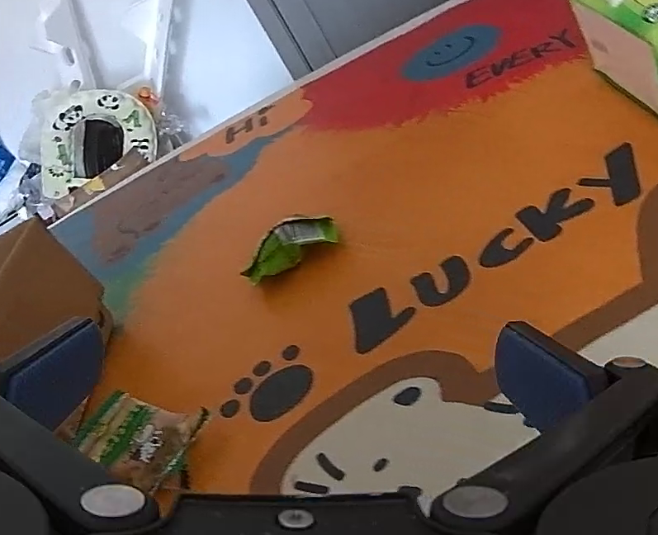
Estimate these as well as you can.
[request] In this picture, how far from the camera is pixel column 316, row 428?
(1) 11 inches (2) 35 inches (3) 6 inches (4) 20 inches
[reply] 1
[request] What's the camera's distance to pixel column 242, row 47?
(1) 76 inches (2) 43 inches
[reply] 1
[request] Let me know how far beyond pixel column 324, row 355 pixel column 280, row 106 sits along the viewing direction.
(1) 24 inches (2) 3 inches (3) 6 inches (4) 12 inches
[reply] 4
[request] I want to know how far pixel column 144, row 66 is from the camera.
(1) 74 inches (2) 37 inches
[reply] 1
[request] camera to pixel column 581, row 394 distance pls
(1) 7 inches (2) 4 inches (3) 13 inches
[reply] 2
[request] please estimate depth for pixel column 175, row 90
(1) 46 inches (2) 134 inches (3) 78 inches
[reply] 3
